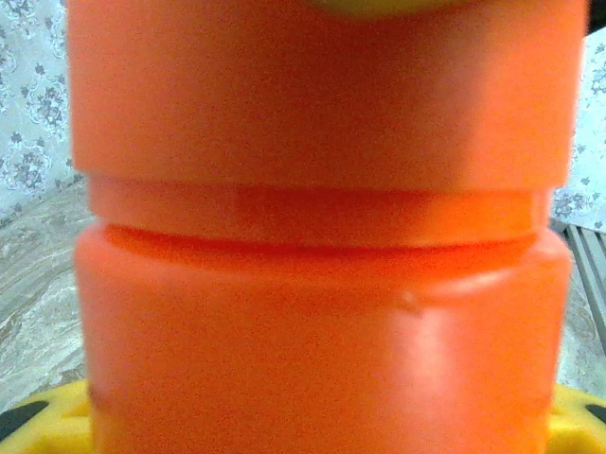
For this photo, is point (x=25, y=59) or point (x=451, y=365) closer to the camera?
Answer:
Point (x=451, y=365)
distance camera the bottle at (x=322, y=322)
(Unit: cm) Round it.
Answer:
5 cm
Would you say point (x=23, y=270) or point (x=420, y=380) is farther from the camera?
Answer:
Point (x=23, y=270)
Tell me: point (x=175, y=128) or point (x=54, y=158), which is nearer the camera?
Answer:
Point (x=175, y=128)
